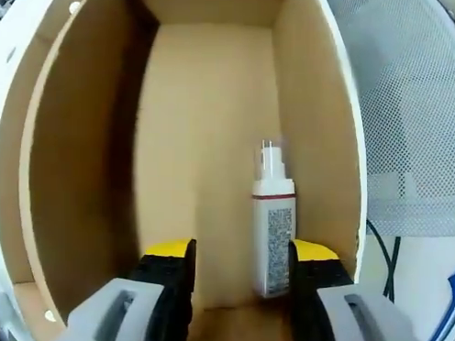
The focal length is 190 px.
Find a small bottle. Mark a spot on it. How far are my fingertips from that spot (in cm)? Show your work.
Where the fingertips would meet: pixel (239, 226), depth ≈ 12.4 cm
Small bottle: pixel (273, 192), depth ≈ 12.5 cm
Forward = object depth − fingertip depth = 12.5 − 12.4 = 0.1 cm
Right of the fingertips ≈ 2.3 cm
Down from the fingertips ≈ -2.3 cm
Distance = √(forward² + right² + down²) = √(0.1² + 2.3² + (-2.3)²) = 3.3 cm
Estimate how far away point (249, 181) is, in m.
0.155
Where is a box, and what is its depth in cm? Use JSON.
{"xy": [185, 61], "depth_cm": 16.0}
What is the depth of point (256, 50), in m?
0.174
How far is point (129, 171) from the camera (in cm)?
13.7
